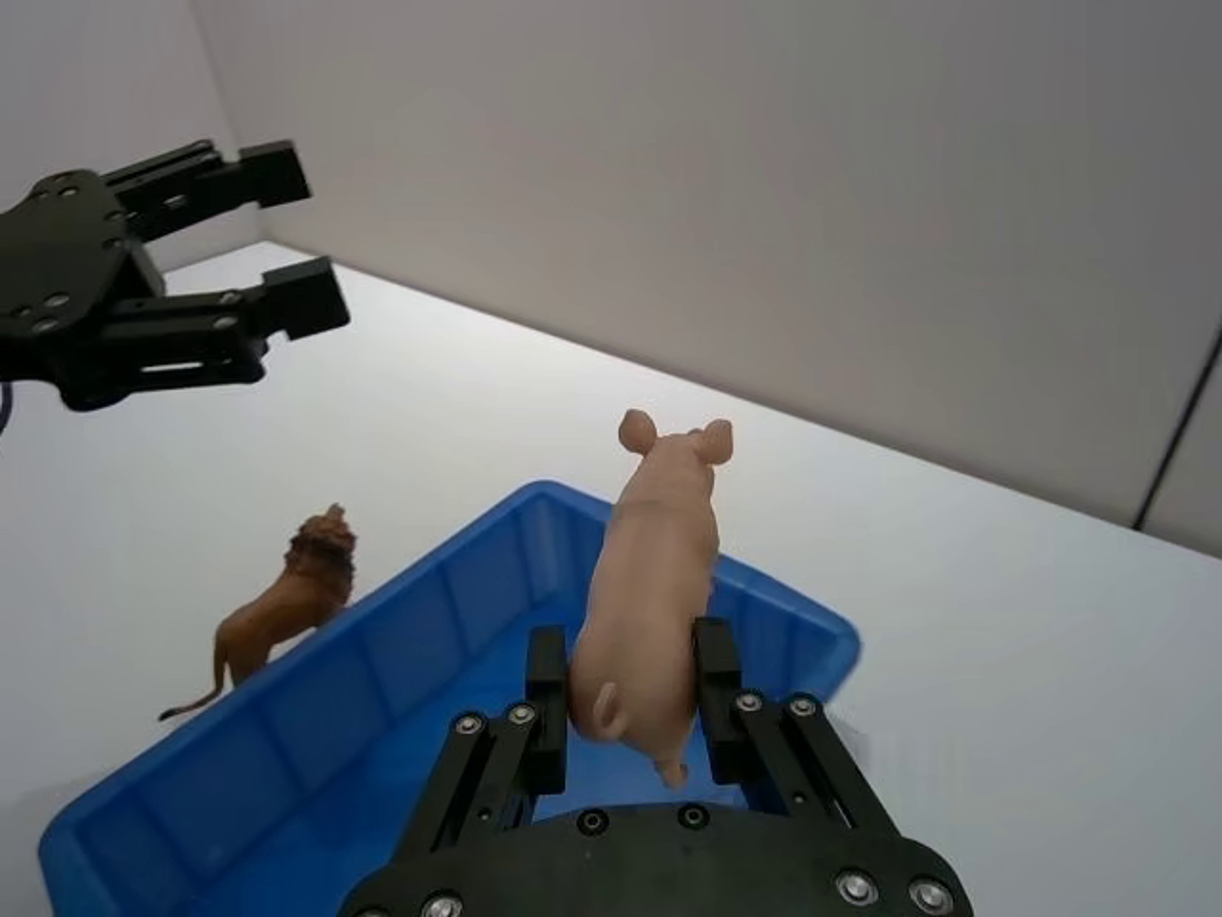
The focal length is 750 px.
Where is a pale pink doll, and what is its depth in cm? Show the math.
Location: (650, 575)
Opposite edges: (590, 586), (707, 604)
Size in pixels = √((707 - 590)² + (604 - 586)²) = 118 px
Real size ≈ 2.7 cm
Depth = focal length · real size / size in pixels = 750 · 2.7 / 118 = 17.2 cm
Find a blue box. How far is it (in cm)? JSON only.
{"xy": [384, 652], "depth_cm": 32.7}
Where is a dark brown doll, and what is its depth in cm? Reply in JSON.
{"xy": [289, 608], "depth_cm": 35.4}
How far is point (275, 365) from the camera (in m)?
0.652
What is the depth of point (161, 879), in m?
0.272
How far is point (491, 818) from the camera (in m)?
0.122
